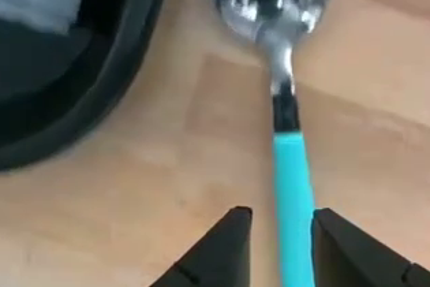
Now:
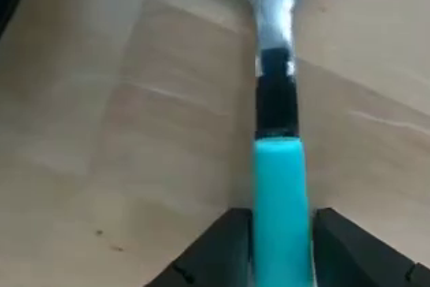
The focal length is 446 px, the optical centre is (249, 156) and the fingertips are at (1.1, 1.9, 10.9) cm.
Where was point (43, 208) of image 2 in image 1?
[147, 188]
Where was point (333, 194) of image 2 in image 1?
[333, 174]
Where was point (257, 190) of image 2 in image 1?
[276, 170]
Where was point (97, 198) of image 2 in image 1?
[180, 180]
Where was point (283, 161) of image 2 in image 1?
[291, 148]
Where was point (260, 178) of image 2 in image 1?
[277, 161]
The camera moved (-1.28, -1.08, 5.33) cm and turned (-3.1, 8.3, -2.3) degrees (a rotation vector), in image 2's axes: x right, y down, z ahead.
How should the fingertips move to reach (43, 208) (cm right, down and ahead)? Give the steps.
Same point in image 1: (147, 188)
Lens distortion: small
With the camera's turn undone = (147, 188) rotated by (3.1, -8.3, 2.3) degrees = (76, 159)
Shift in y = 159 - 208 = -49 px
Pixels from centre = 159 - 156 = 3 px
Depth = (focal length * move down - pixels from centre * move ahead) / shift = (446 * (-1.08) - 3 * 5.33) / (-49) = (-481.68 - 15.99) / (-49) = -497.67 / (-49) = 10.2 cm
Right of the camera = (x - centre x) * depth / focal length = (43 - 249) * 10.2 / 446 = -4.7 cm
Down from the camera = (y - centre y) * depth / focal length = (208 - 156) * 10.2 / 446 = 1.2 cm
From the fingertips = (right, down, depth) - fingertips = (-4.7, 1.2, 10.2) - (1.1, 1.9, 10.9) = (-5.8, -0.7, -0.7) cm
Between the fingers? no
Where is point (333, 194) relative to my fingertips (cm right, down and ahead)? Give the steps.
Same point in image 1: (333, 174)
Lens distortion: small
With the camera's turn undone = (333, 174) rotated by (3.1, -8.3, 2.3) degrees = (267, 152)
Shift in x = 267 - 333 = -66 px
Pixels from centre = 267 - 249 = 18 px
Depth = (focal length * move right - pixels from centre * move ahead) / shift = (446 * (-1.28) - 18 * 5.33) / (-66) = (-570.88 - 95.94) / (-66) = -666.82 / (-66) = 10.1 cm
Right of the camera = (x - centre x) * depth / focal length = (333 - 249) * 10.1 / 446 = 1.9 cm
Down from the camera = (y - centre y) * depth / focal length = (194 - 156) * 10.1 / 446 = 0.9 cm
From the fingertips = (right, down, depth) - fingertips = (1.9, 0.9, 10.1) - (1.1, 1.9, 10.9) = (0.8, -1.0, -0.8) cm
Between the fingers? maybe
